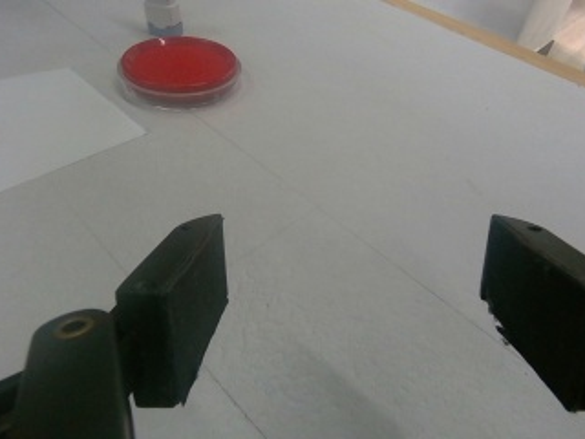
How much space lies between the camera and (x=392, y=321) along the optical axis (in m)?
0.164

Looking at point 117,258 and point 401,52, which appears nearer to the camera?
point 117,258

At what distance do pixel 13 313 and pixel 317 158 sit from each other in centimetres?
16.0

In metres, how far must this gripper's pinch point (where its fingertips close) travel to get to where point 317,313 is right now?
0.062

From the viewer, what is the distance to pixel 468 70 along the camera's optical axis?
1.100 feet

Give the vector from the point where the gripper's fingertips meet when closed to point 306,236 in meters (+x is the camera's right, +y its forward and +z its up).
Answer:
(-0.010, 0.081, -0.002)

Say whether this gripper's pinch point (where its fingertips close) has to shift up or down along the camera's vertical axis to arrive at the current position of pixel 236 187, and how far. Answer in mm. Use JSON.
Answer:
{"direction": "up", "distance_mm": 23}

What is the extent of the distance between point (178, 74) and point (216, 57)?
0.034 m

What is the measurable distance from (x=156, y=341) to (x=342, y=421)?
0.093 m

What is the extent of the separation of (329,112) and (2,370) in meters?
0.218

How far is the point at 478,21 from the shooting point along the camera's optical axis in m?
1.468

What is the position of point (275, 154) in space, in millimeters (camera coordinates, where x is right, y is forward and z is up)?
(-10, 234, 38)

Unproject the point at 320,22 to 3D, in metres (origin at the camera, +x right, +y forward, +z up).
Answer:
(0.028, 0.378, 0.188)

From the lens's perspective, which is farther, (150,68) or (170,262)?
(150,68)

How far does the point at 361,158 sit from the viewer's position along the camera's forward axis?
23.8cm

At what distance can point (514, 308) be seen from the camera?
83 millimetres

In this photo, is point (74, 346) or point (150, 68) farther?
point (150, 68)

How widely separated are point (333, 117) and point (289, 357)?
169mm

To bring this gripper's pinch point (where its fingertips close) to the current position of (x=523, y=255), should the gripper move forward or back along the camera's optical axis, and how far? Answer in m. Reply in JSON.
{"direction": "back", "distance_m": 0.031}

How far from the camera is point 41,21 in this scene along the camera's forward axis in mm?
328

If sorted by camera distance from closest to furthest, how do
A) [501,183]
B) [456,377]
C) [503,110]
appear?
[456,377] → [501,183] → [503,110]

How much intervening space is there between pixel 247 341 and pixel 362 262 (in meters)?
0.064

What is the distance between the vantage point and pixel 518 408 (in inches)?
5.58

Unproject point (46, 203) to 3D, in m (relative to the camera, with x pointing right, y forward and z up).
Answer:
(-0.115, 0.195, 0.007)

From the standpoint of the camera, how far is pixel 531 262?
7.8 cm

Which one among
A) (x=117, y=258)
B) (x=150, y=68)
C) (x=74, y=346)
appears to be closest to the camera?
(x=74, y=346)

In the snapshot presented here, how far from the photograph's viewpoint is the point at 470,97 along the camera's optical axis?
0.990 ft
